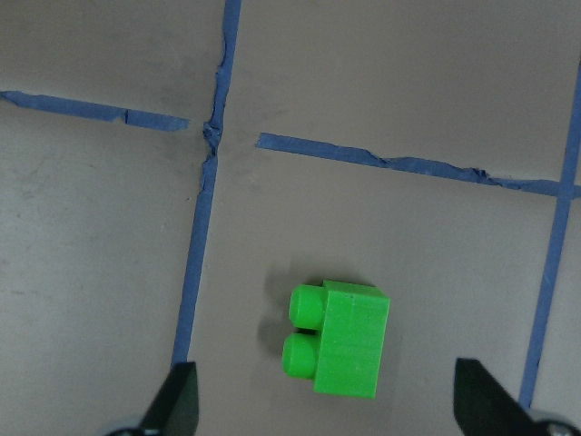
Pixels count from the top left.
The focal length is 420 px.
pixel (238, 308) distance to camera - 28.3 centimeters.
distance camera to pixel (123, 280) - 27.8 centimeters.
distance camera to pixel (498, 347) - 29.3 centimeters.
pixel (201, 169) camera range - 27.6 centimeters.
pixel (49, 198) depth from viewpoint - 27.3 centimeters.
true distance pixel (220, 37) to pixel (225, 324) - 18.7 centimeters.
